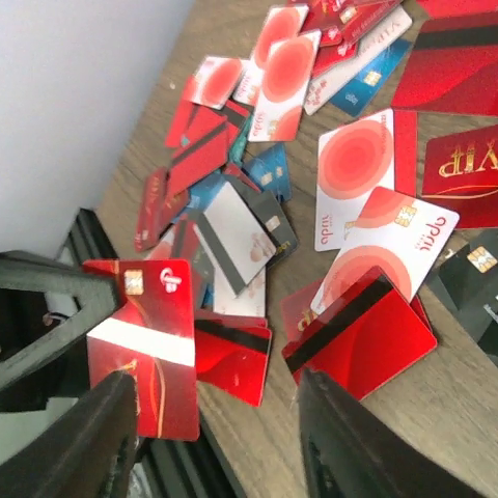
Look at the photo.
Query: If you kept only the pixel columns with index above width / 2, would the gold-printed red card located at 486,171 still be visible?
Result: Yes
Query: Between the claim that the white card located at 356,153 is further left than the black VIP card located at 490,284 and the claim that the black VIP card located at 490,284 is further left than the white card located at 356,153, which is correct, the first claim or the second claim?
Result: The first claim
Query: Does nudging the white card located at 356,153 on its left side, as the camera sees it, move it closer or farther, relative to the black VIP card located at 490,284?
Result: Closer
